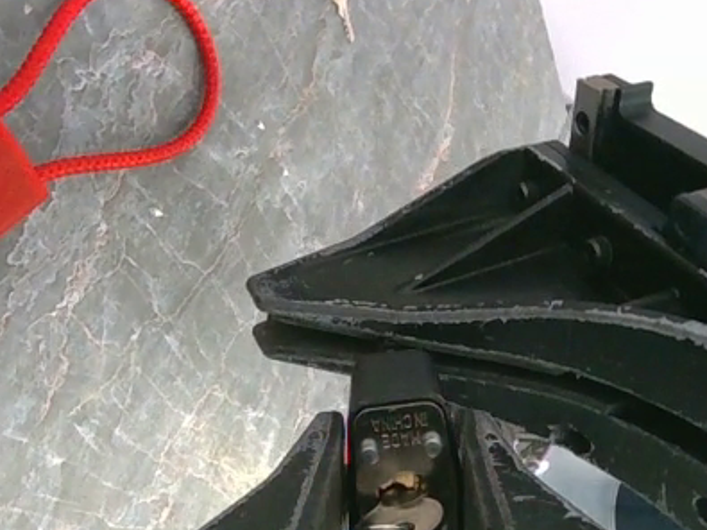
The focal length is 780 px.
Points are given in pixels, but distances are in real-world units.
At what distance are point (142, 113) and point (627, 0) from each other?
1.693 ft

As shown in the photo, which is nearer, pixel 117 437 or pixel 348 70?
pixel 117 437

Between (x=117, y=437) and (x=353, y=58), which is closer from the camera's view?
(x=117, y=437)

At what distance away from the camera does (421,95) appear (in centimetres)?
46.2

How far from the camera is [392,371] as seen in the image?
0.14m

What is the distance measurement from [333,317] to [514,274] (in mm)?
43

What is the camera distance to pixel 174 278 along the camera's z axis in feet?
0.95

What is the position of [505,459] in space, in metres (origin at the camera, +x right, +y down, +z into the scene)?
(0.022, 0.028, 0.110)

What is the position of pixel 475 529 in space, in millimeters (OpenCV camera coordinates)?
(16, 35, 100)

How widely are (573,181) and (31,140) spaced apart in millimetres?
163

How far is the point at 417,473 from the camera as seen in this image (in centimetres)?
12.2

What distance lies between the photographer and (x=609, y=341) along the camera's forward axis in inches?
5.85

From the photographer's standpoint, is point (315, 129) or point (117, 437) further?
point (315, 129)

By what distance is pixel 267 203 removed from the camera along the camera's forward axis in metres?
0.34

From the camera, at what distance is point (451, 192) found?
0.637 feet

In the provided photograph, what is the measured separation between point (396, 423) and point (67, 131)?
0.18m

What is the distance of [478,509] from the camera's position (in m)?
0.10

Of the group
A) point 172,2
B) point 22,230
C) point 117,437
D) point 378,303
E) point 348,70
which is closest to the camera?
point 378,303

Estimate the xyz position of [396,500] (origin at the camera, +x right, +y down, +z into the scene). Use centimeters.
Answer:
(0.7, 3.8, 12.2)

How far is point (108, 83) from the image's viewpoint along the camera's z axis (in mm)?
270

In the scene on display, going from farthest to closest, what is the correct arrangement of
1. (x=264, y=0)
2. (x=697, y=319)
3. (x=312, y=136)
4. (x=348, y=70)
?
1. (x=348, y=70)
2. (x=312, y=136)
3. (x=264, y=0)
4. (x=697, y=319)

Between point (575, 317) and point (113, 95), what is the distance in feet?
0.61

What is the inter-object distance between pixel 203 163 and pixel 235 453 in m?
0.12
